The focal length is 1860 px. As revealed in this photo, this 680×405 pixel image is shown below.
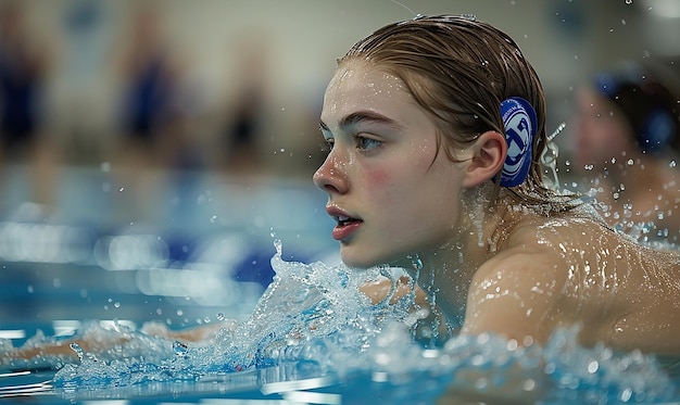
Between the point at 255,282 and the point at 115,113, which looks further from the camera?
the point at 115,113

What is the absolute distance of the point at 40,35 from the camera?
18594mm

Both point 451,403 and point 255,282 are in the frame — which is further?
point 255,282

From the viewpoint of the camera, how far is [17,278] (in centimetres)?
964

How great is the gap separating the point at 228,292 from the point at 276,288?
4824 millimetres

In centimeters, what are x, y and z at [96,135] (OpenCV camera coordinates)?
(-267, -74, 2037)

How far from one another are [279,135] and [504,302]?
19.3 metres

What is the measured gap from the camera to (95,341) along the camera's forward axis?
169 inches

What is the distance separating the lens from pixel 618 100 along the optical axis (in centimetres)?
792

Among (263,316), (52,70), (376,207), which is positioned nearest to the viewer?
(376,207)

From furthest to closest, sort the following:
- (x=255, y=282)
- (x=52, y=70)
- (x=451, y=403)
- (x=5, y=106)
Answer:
(x=52, y=70) → (x=5, y=106) → (x=255, y=282) → (x=451, y=403)

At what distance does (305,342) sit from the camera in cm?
393

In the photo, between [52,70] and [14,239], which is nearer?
[14,239]

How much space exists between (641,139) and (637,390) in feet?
17.3

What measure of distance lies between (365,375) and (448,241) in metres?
0.78

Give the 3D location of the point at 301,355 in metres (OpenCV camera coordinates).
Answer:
(-0.08, 0.31, 3.70)

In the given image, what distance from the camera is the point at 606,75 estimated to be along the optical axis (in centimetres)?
862

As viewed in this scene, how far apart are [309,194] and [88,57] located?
3.11 meters

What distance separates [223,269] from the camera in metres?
10.6

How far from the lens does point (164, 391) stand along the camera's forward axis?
3203mm

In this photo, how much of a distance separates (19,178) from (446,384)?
14061 mm

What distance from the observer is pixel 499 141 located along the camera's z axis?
141 inches

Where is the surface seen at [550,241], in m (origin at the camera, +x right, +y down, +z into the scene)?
(0.37, 0.07, 3.31)
